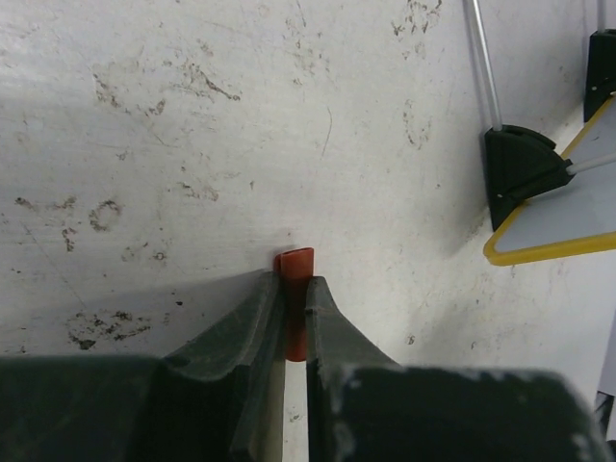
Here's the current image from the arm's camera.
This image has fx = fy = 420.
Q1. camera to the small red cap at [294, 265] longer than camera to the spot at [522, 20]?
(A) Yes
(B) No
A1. (B)

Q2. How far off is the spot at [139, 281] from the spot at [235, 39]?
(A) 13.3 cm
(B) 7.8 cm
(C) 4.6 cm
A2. (B)

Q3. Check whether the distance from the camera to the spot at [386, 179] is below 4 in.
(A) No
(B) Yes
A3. (A)

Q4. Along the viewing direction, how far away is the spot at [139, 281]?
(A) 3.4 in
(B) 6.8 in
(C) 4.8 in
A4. (C)

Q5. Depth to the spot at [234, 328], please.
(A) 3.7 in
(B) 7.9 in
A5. (A)

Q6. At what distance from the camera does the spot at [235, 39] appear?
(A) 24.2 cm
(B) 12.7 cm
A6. (B)

